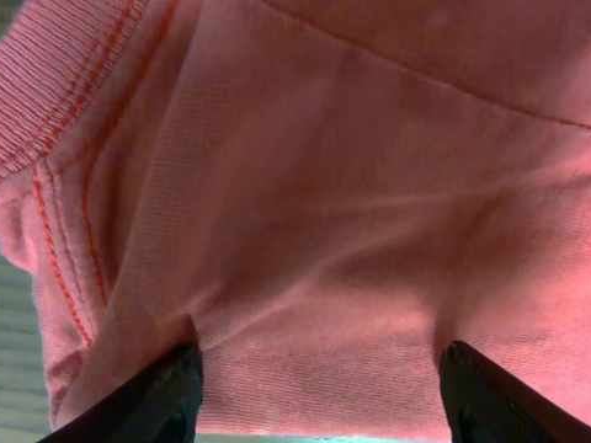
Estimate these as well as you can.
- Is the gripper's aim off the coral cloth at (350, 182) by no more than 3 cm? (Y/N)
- N
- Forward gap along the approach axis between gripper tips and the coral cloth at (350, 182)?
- 1.0 cm
